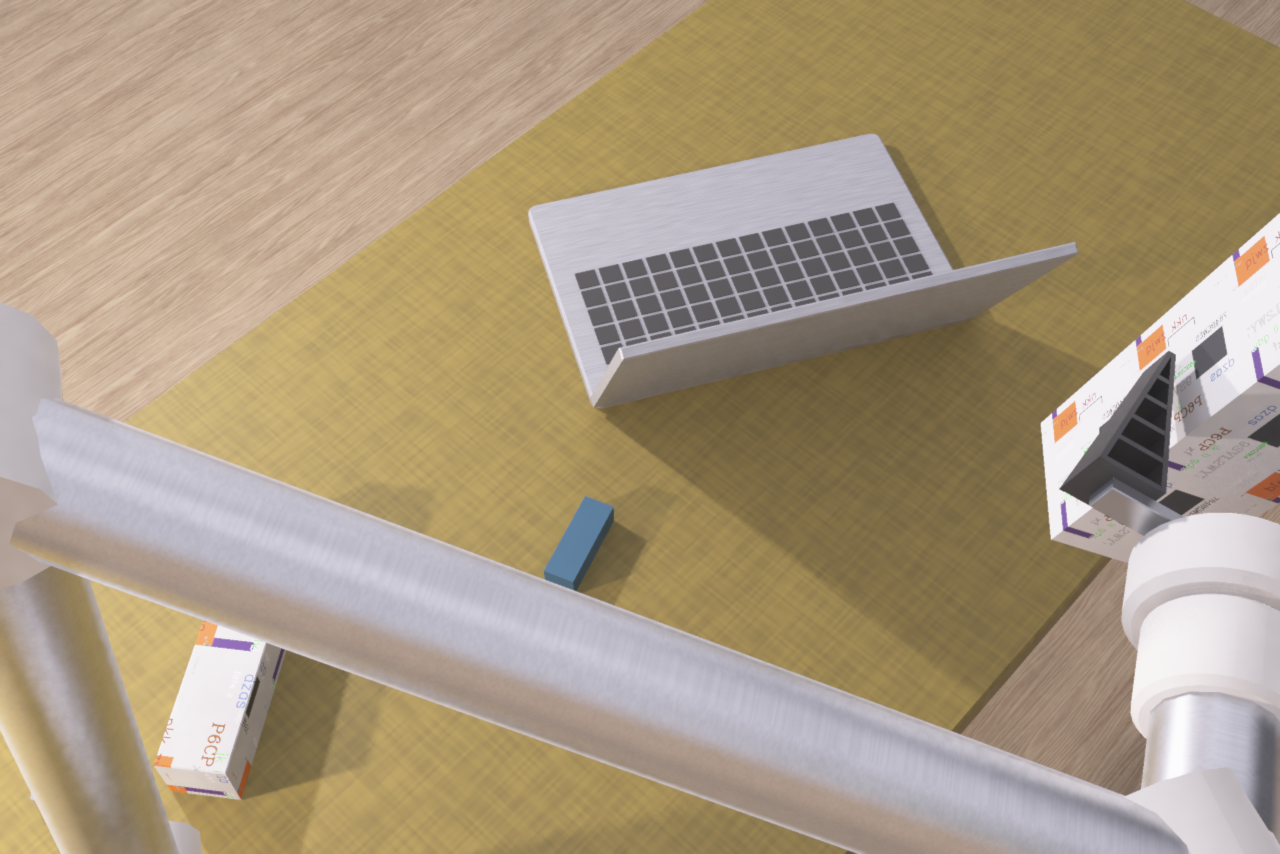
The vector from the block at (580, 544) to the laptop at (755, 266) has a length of 28.3cm.
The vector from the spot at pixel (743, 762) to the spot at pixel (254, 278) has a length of 170.4cm.
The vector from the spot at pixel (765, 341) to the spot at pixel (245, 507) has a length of 56.1cm.
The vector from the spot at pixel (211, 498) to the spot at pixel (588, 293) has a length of 69.9cm.
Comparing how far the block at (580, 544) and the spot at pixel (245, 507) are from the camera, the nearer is the spot at pixel (245, 507).
